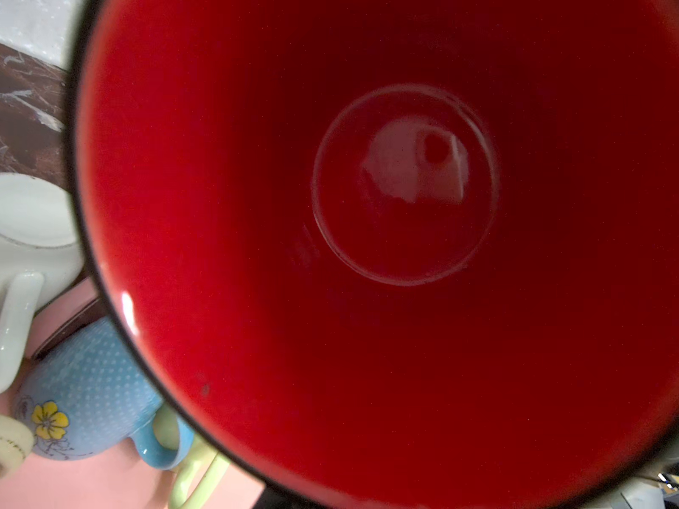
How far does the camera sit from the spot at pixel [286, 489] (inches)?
Approx. 2.1 in
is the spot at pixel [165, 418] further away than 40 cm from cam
No
